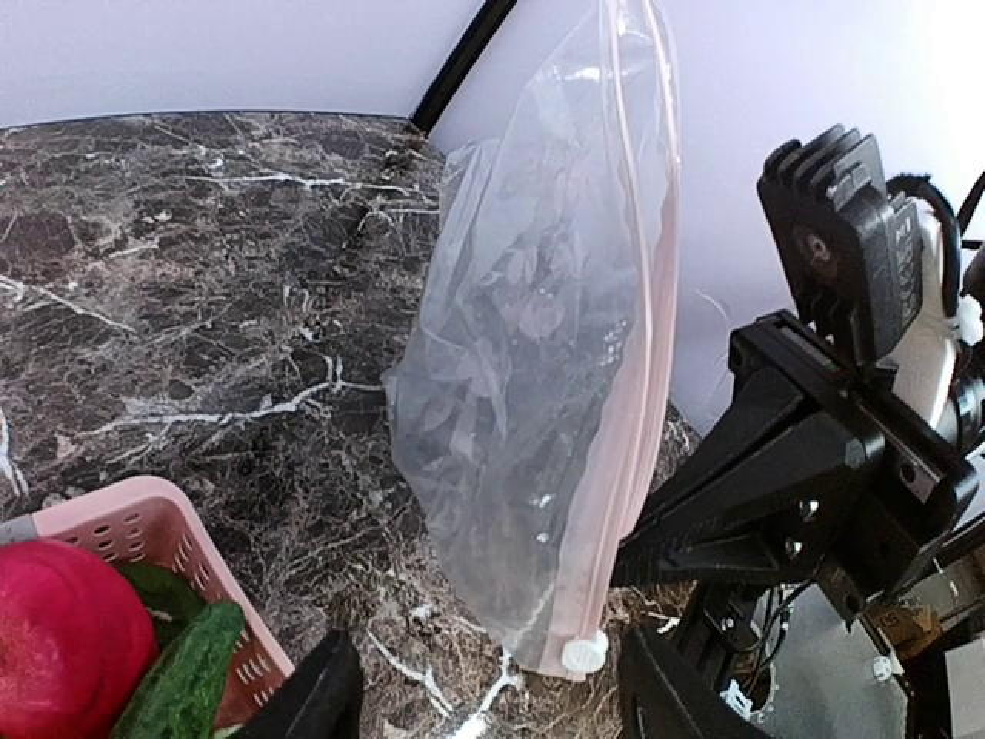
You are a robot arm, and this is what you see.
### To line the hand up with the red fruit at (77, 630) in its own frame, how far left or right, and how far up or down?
12 cm to the left, then 3 cm down.

